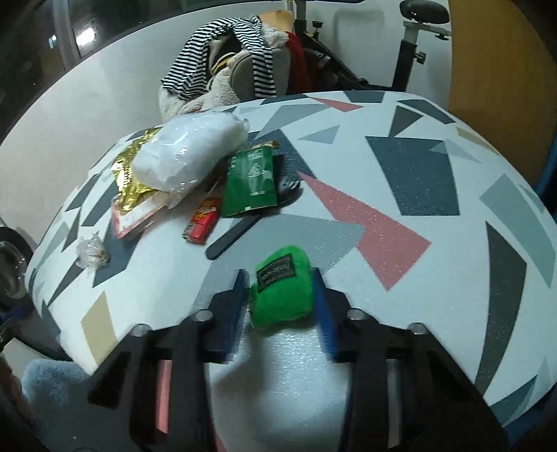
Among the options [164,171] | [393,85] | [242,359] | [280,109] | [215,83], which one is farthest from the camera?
[393,85]

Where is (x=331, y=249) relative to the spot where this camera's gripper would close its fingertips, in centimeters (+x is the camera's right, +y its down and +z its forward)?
(3.5, -1.8, 1.5)

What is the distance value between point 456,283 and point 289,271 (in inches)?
4.50

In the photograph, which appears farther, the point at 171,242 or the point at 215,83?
the point at 215,83

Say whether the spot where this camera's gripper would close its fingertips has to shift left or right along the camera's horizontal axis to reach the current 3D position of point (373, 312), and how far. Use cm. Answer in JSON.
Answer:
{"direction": "right", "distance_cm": 5.4}

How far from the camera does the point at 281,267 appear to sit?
11.8 cm

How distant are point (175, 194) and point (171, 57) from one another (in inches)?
44.99

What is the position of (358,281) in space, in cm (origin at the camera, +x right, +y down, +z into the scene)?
(5.0, 3.7, 12.4)

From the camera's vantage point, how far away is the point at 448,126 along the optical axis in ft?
0.801

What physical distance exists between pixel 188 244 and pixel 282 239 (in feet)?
0.273

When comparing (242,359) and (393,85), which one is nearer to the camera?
(242,359)

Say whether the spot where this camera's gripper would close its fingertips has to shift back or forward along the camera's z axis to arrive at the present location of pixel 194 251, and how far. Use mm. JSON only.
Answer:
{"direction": "forward", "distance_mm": 39}

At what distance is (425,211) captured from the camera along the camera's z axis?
0.147 meters

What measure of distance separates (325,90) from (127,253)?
1.085 m

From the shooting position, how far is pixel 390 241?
0.137 meters

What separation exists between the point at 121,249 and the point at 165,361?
7.32 inches

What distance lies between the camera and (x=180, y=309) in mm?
134

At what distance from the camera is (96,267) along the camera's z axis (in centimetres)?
17.7

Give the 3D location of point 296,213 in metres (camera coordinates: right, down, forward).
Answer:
(0.014, -0.007, 0.174)

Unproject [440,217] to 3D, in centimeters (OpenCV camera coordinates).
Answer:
(13.3, -0.4, 14.0)

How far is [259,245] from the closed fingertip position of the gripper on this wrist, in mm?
39

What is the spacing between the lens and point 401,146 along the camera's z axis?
21.6 centimetres

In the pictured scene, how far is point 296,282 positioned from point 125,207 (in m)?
0.230

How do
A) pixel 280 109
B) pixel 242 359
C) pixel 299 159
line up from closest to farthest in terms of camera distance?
pixel 242 359, pixel 299 159, pixel 280 109

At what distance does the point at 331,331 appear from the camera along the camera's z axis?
72 mm

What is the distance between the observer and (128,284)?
15.6 cm

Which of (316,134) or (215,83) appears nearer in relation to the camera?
(316,134)
